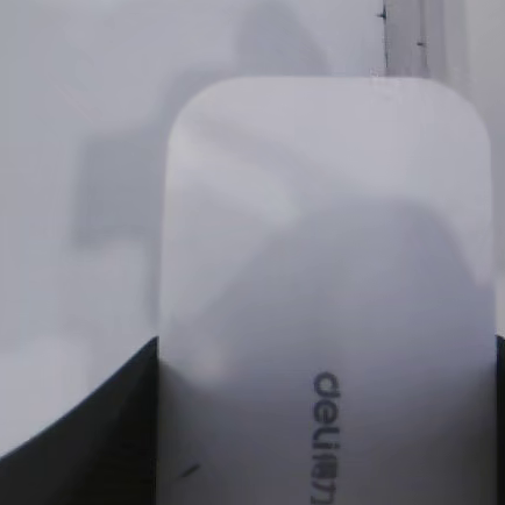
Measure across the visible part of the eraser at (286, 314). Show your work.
Actual span ~ 6.1 cm
Endpoints: (159, 314), (493, 314)
Span in the image = 493 - 159 = 334 px
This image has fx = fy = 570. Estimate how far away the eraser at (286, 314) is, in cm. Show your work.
Distance = focal length * actual span / span in the image = 570 * 6.1 / 334 = 10.4 cm
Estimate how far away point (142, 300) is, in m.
0.16
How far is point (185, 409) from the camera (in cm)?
10.3
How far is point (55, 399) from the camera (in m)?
0.16
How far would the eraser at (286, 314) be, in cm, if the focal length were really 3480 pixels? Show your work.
Distance = focal length * actual span / span in the image = 3480 * 6.1 / 334 = 63.6 cm
